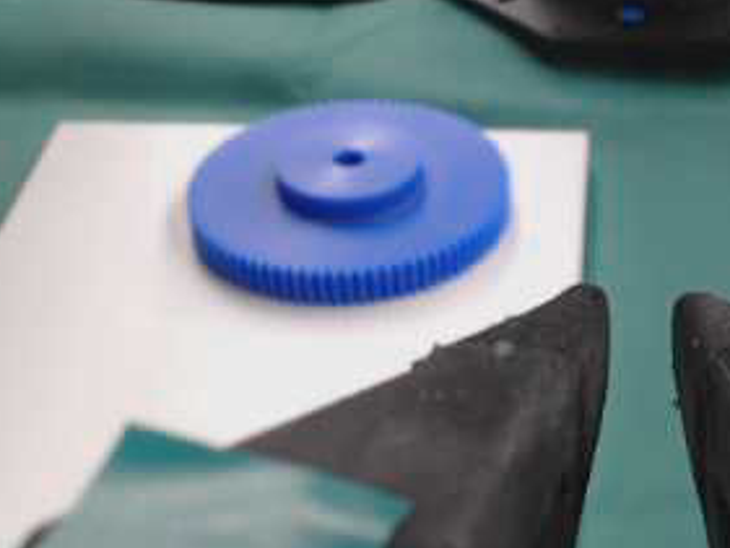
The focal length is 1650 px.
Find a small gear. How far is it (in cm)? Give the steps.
Location: (349, 201)
Edge pixels: (188, 203), (507, 203)
Size in the image = 507 - 188 = 319 px
True size ≈ 12.2 cm
Distance = focal length · true size / size in the image = 1650 · 12.2 / 319 = 63.1 cm
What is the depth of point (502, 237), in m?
0.642
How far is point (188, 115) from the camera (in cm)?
72.9
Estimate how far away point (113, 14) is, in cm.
77.9
